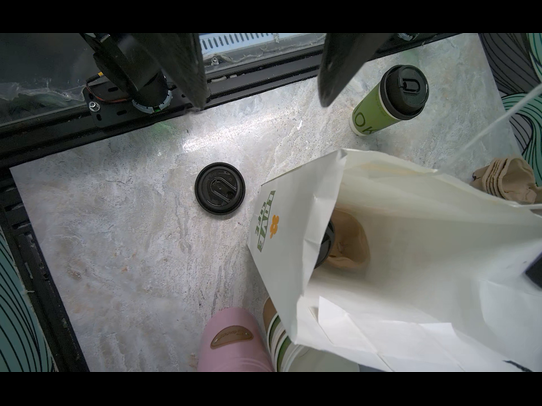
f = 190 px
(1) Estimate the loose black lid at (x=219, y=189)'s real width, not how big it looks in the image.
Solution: 87 mm
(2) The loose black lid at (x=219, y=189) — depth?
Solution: 334 mm
